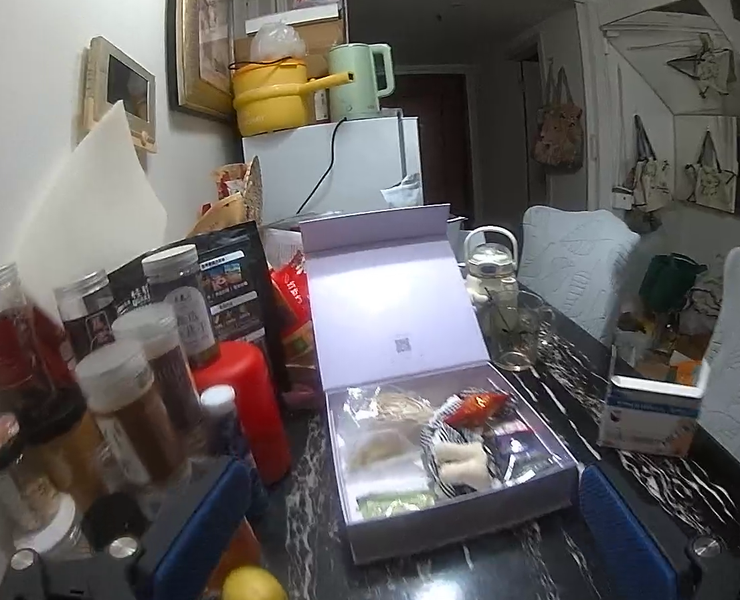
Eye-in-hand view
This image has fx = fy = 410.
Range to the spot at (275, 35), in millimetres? About 934 millimetres.
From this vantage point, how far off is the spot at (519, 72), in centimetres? About 284.7 centimetres.
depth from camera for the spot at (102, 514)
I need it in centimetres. About 25.4 centimetres.
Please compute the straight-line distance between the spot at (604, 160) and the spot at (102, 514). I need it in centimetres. About 230.0 centimetres.
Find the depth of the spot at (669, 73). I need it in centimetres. About 166.1 centimetres.
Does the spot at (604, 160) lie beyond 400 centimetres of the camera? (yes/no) No.
